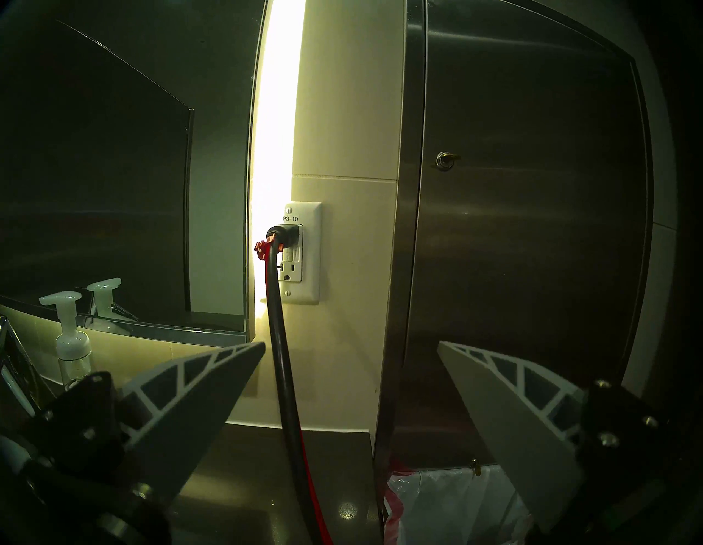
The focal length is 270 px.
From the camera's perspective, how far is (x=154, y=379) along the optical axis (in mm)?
68

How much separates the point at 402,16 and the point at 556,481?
1.399ft

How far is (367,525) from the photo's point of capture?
0.767 feet

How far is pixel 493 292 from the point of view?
0.328 m

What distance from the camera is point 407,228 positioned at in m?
0.310

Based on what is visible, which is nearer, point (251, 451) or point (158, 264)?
point (158, 264)

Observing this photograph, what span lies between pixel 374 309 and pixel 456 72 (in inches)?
11.85

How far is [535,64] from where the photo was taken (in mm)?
279

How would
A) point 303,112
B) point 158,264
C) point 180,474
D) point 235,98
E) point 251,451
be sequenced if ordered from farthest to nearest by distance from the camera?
point 251,451
point 303,112
point 158,264
point 235,98
point 180,474

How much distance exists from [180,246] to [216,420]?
236 mm

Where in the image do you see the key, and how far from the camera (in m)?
(445, 159), 0.296 m

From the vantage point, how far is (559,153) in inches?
11.81

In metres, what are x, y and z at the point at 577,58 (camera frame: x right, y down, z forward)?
(0.326, -0.311, 0.276)

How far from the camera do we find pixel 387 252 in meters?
0.319

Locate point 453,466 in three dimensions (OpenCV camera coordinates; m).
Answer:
(0.193, 0.360, 0.453)

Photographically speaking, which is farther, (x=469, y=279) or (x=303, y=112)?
(x=469, y=279)

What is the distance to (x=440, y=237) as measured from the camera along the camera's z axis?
0.313 metres

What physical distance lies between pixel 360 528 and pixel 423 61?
1.688ft
